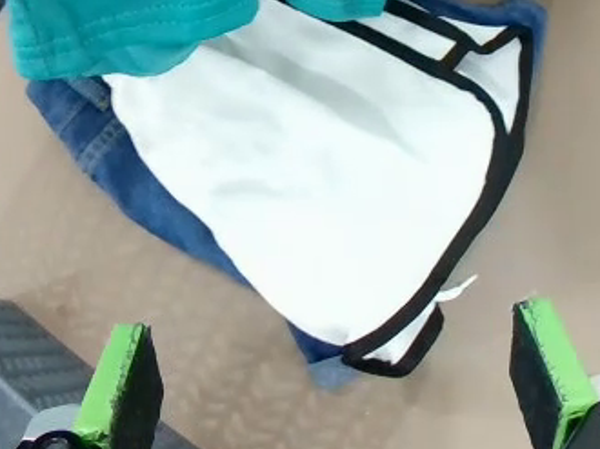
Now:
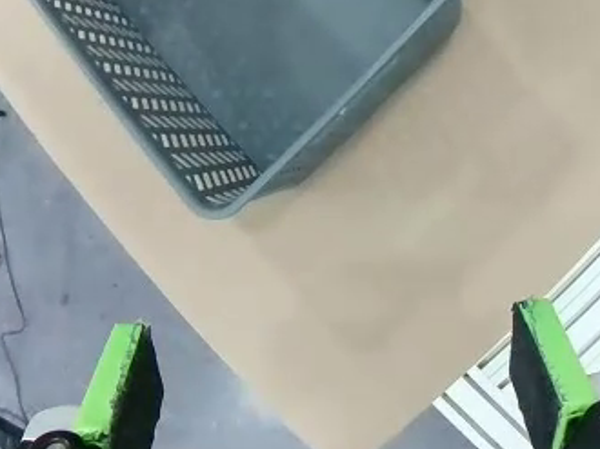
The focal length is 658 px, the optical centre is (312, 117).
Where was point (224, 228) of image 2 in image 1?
out of view
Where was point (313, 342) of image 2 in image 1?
out of view
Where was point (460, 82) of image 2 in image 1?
out of view
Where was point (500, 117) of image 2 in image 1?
out of view
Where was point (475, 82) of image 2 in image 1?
out of view
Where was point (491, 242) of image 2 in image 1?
out of view
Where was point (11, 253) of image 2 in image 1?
out of view
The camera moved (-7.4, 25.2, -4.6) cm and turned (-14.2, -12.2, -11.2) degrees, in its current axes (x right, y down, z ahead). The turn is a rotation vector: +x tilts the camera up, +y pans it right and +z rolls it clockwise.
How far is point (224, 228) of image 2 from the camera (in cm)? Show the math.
Match in image 1: out of view, so can't triangulate
Depth: about 52.2 cm
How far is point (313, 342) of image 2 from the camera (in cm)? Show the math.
Match in image 1: out of view, so can't triangulate
Depth: about 49.5 cm
